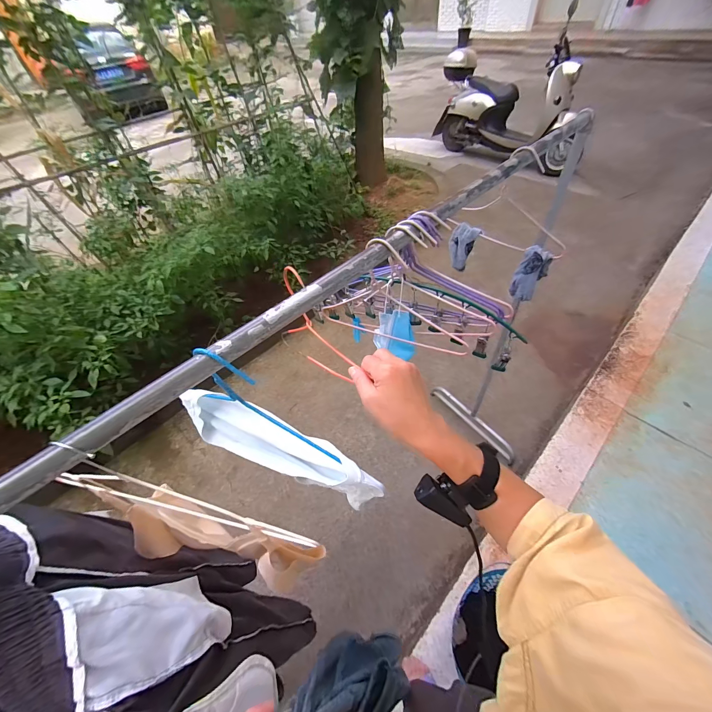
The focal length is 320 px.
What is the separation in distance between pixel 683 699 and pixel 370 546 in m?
1.351

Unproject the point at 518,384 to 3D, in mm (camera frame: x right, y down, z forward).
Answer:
(1039, 180, 2029)

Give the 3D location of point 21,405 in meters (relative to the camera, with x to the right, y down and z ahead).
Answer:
(-1.413, 0.208, 1.340)

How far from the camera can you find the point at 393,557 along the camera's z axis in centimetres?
135.7

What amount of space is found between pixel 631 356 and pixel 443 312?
2.147 m

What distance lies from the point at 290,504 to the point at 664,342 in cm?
248.2

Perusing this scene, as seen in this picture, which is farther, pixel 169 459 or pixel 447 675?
pixel 169 459

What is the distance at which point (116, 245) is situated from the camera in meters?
1.817

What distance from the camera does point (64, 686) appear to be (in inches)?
10.47

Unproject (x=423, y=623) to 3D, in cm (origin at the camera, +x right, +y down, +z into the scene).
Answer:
(26.0, 103.5, 122.7)

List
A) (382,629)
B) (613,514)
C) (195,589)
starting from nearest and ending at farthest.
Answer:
(195,589)
(382,629)
(613,514)

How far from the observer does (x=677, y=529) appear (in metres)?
1.298

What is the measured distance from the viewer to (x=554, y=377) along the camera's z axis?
1945 mm

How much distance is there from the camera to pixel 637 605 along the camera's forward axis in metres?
0.246

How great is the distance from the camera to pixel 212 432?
492 mm

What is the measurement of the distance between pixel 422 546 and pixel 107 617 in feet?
4.247

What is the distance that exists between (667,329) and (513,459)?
60.24 inches

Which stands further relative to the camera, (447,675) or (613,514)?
(613,514)

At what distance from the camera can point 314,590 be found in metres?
1.312

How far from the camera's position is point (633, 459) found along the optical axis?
151.0 centimetres

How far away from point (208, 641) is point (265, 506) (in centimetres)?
127.3

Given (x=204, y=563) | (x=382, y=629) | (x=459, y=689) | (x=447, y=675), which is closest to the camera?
(x=459, y=689)
